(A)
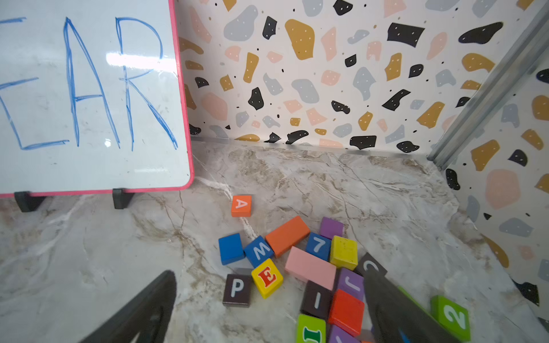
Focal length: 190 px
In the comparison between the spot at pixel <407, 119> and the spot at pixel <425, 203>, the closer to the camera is the spot at pixel <425, 203>.
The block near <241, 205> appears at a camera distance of thirty centimetres.
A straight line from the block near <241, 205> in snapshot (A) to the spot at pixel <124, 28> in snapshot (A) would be twenty-seven centimetres long.
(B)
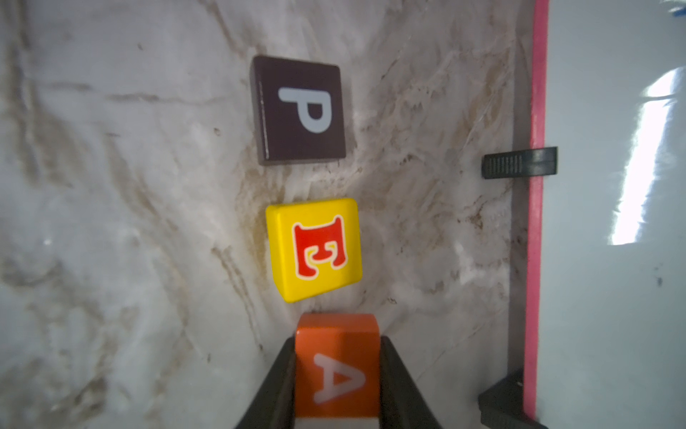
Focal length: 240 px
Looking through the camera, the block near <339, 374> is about eight centimetres away.
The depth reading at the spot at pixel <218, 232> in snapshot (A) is twenty-eight centimetres.
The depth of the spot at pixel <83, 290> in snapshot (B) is seven centimetres.
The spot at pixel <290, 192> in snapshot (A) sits thirty-four centimetres from the camera.
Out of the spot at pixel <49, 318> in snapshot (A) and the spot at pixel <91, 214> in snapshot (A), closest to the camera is the spot at pixel <49, 318> in snapshot (A).
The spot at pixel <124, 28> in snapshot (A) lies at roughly twenty-five centimetres from the camera.
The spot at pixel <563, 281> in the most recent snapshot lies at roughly thirteen centimetres from the camera.
